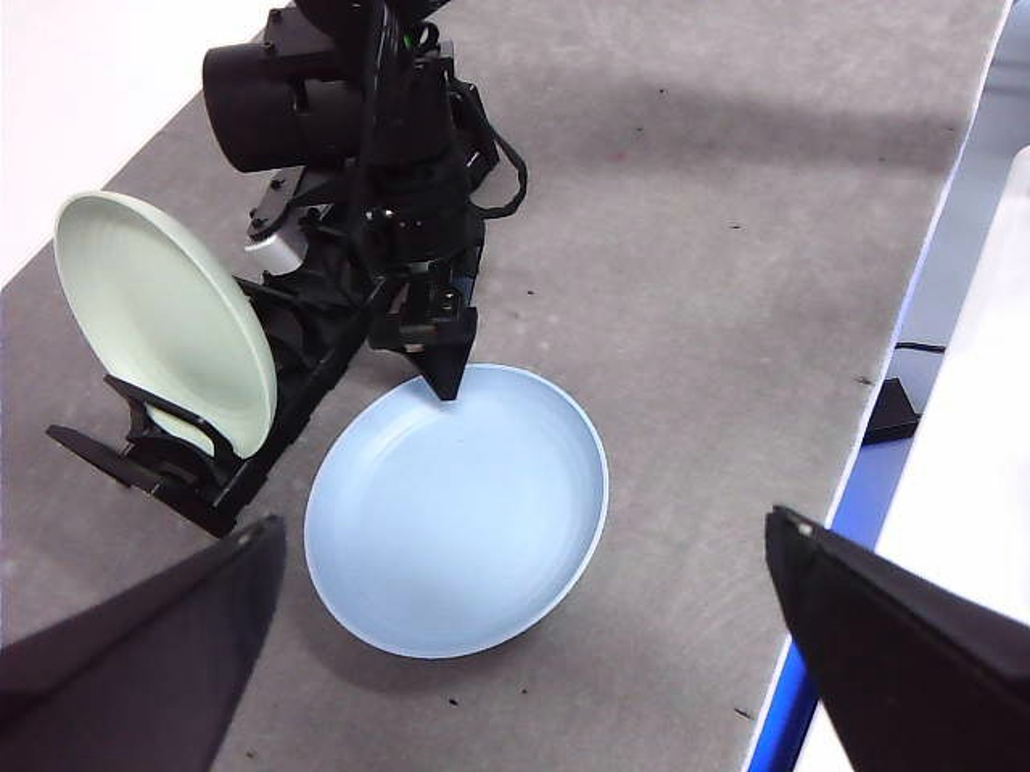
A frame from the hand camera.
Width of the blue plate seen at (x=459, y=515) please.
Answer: Best guess: 20.0 cm.
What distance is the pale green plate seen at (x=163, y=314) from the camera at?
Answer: 51.8 cm, roughly.
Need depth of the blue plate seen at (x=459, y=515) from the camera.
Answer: 48.1 cm, roughly.
